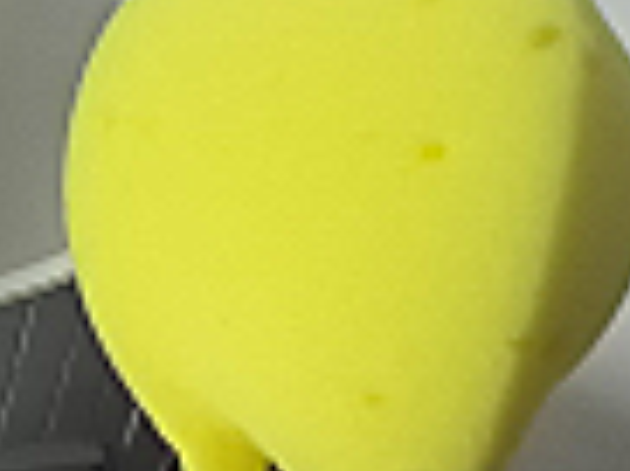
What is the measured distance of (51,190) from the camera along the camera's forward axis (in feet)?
1.294

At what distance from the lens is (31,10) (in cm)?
35.1

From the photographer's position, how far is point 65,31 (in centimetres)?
36.5

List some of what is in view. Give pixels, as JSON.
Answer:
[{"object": "sponge", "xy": [356, 176]}]

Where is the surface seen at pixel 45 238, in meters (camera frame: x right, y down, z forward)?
(-0.188, 0.003, 0.400)

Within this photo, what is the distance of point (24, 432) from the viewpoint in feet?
2.941

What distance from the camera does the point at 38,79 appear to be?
1.206ft

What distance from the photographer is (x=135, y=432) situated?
1.061 meters

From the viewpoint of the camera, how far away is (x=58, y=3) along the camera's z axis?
35.7 cm

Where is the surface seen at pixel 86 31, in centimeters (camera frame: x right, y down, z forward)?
(-14.8, -13.3, 37.1)

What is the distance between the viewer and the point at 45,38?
361mm
